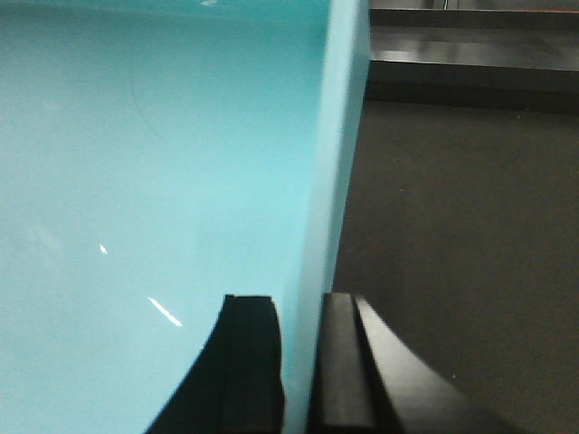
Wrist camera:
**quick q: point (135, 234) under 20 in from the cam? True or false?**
true

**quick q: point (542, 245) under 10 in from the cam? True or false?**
false

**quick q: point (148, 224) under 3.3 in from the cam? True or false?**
false

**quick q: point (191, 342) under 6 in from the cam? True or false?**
false

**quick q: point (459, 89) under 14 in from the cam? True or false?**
false

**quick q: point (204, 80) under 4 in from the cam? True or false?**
false

